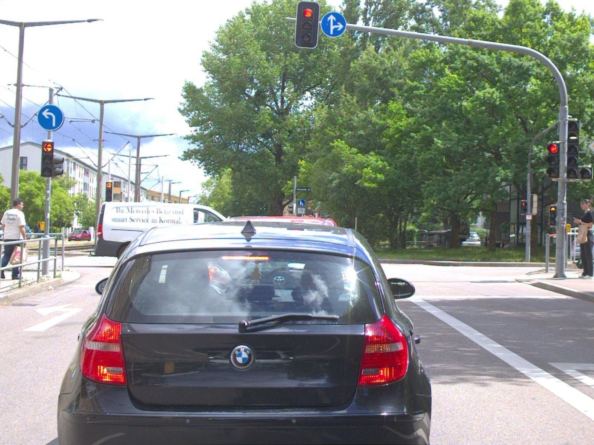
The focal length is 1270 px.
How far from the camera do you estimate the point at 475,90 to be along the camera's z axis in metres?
60.5

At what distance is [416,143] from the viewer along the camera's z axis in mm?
63865

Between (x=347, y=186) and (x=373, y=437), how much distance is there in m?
61.6

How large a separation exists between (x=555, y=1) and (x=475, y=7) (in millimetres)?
9923

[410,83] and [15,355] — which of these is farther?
[410,83]

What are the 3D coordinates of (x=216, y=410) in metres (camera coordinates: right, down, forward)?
(-0.33, 0.78, 5.30)

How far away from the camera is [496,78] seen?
2296 inches

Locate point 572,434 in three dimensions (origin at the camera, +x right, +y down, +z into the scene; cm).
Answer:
(190, 146, 877)

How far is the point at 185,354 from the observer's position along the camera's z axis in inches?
211

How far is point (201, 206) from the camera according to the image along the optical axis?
37.2 metres

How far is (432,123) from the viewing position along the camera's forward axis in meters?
64.9

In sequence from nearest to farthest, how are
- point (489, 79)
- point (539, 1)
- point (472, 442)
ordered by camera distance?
1. point (472, 442)
2. point (539, 1)
3. point (489, 79)

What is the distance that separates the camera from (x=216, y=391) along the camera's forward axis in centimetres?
527

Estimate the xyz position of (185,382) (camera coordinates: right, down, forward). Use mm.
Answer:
(-466, 667, 5343)

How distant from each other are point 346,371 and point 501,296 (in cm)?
1848

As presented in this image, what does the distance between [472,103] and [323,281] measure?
174 feet

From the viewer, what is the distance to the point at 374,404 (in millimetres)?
5351

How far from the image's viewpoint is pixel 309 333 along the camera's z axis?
537 cm

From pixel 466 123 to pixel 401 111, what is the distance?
7.70m

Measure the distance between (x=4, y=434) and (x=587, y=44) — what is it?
50.2m

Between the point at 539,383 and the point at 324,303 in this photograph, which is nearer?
the point at 324,303

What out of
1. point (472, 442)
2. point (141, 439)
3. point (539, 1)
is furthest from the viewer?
point (539, 1)

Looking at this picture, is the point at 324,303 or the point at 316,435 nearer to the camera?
the point at 316,435
